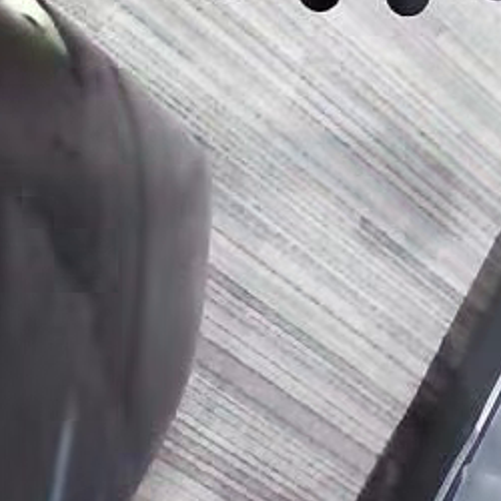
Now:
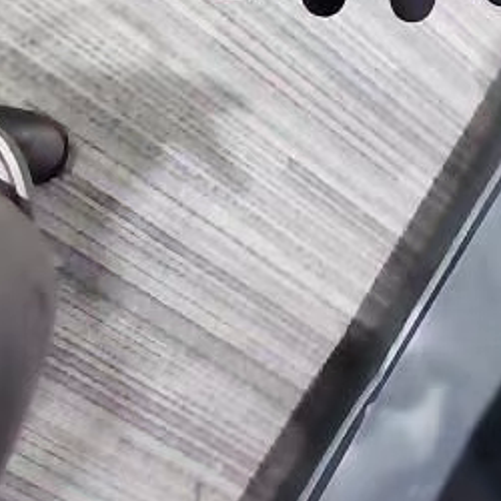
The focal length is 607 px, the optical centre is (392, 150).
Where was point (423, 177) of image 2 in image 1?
[485, 236]
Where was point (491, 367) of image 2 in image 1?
out of view
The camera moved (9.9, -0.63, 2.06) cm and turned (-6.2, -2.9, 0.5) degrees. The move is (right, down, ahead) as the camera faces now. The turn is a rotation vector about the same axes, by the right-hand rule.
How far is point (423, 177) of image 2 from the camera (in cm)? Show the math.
Match in image 1: (485, 236)
Lens distortion: small
Corrected for the turn = (485, 236) rotated by (6.2, 2.9, -0.5) degrees = (516, 169)
Shift in x = 516 − 423 = 93 px
Pixels from centre = 516 − 392 = 124 px
Depth = (focal length × move right − pixels from centre × move ahead) ÷ shift = (607 × 9.9 − 124 × 2.06) ÷ 93 = (6009.3 − 255.44) ÷ 93 = 5753.86 ÷ 93 = 61.9 cm
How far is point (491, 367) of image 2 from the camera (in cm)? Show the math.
Match in image 1: out of view, so can't triangulate
Depth by eye ≈ 47.9 cm
